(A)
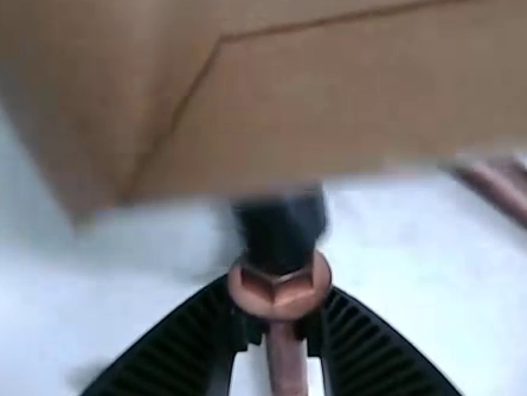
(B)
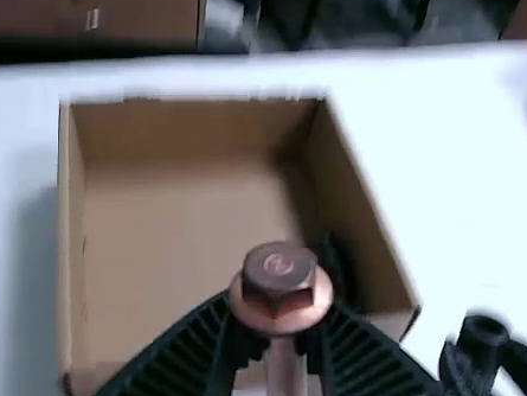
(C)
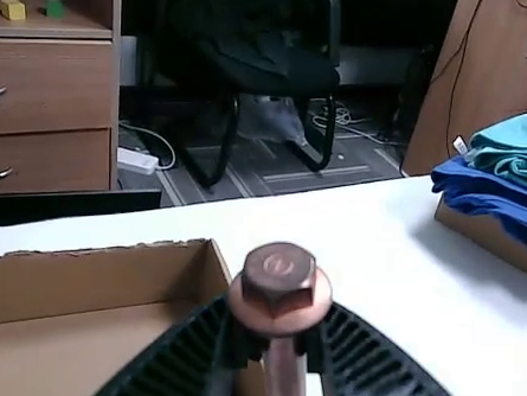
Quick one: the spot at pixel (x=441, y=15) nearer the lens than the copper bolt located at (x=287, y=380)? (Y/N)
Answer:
N
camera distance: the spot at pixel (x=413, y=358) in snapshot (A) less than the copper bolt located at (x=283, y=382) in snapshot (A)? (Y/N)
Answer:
Y
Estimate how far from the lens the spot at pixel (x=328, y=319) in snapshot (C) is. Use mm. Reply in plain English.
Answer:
The spot at pixel (x=328, y=319) in snapshot (C) is at a depth of 112 millimetres.
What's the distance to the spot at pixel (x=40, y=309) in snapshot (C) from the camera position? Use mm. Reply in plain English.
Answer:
The spot at pixel (x=40, y=309) in snapshot (C) appears at a camera distance of 309 millimetres.
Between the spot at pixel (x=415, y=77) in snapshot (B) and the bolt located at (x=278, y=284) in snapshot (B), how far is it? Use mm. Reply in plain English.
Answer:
A string stretched from the bolt located at (x=278, y=284) in snapshot (B) to the spot at pixel (x=415, y=77) in snapshot (B) would measure 357 millimetres.
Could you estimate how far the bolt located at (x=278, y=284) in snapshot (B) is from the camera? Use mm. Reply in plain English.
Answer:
The bolt located at (x=278, y=284) in snapshot (B) lies at roughly 109 millimetres from the camera.
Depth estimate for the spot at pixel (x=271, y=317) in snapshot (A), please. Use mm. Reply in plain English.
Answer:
In camera coordinates, the spot at pixel (x=271, y=317) in snapshot (A) has a depth of 112 millimetres.
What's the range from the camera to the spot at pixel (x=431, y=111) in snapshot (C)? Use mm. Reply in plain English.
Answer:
The spot at pixel (x=431, y=111) in snapshot (C) sits 1590 millimetres from the camera.
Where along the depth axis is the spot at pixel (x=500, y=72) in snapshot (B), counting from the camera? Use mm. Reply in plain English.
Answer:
Measured from the camera, the spot at pixel (x=500, y=72) in snapshot (B) is 454 millimetres away.
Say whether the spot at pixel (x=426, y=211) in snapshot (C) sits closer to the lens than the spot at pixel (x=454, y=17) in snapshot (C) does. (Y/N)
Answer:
Y
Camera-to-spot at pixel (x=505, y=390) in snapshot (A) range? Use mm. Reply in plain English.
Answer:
From the lens, the spot at pixel (x=505, y=390) in snapshot (A) is about 141 millimetres away.
